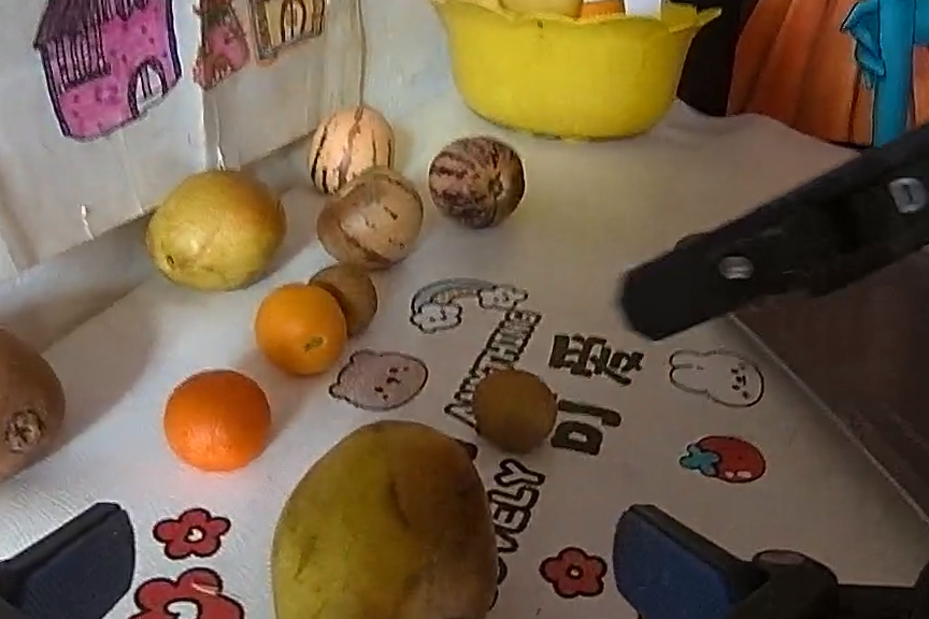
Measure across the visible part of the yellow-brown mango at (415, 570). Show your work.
True span ≈ 4.9 cm
Opposite edges: (271, 585), (498, 562)
Apparent span = √((498 - 271)² + (585 - 562)²) = 228 px
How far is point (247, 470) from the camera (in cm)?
24.5
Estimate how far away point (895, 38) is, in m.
0.832
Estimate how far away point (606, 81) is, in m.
0.495
